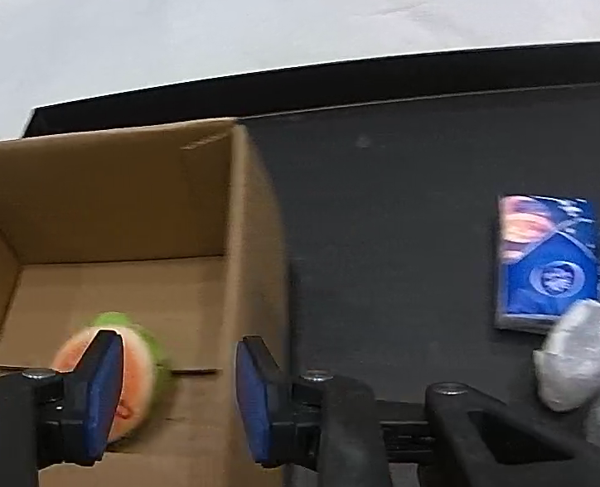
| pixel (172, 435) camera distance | 0.269 m |
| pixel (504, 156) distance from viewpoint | 0.347 m |
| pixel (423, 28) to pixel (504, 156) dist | 0.145 m |
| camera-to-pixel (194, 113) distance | 0.388 m |
